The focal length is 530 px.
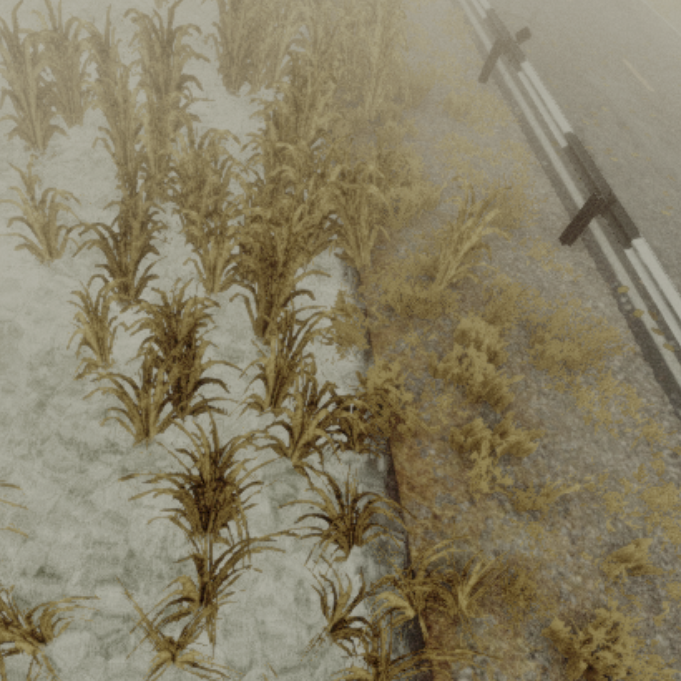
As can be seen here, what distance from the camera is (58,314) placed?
582 cm

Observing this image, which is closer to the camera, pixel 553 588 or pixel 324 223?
pixel 553 588

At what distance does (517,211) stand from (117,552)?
6.66 meters

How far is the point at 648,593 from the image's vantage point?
5.12 m

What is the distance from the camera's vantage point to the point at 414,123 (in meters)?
9.68

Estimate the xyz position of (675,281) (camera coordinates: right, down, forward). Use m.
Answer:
(4.78, -0.84, 8.14)

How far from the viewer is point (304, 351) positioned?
6374 millimetres

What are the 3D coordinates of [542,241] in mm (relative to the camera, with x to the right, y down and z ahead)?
(2993, -1484, 8323)

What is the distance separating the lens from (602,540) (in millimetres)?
5346

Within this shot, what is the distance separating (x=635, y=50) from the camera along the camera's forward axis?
46.9 feet

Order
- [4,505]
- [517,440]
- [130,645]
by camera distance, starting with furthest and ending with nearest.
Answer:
[517,440] > [4,505] > [130,645]

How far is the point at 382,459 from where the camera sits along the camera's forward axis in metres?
5.53

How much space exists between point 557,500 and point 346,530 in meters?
2.42

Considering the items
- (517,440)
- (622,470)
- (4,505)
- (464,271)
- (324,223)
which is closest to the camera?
(4,505)

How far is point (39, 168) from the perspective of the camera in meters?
7.16

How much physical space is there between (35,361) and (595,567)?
5922mm

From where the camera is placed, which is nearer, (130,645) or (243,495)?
(130,645)

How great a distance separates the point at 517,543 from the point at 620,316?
396 cm

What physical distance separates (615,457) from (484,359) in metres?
1.84

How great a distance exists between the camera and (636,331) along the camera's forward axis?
7393 millimetres

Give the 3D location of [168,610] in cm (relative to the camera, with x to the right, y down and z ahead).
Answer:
(-147, 228, 435)

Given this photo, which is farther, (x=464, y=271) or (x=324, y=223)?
(x=324, y=223)

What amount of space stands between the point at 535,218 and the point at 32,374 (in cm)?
746
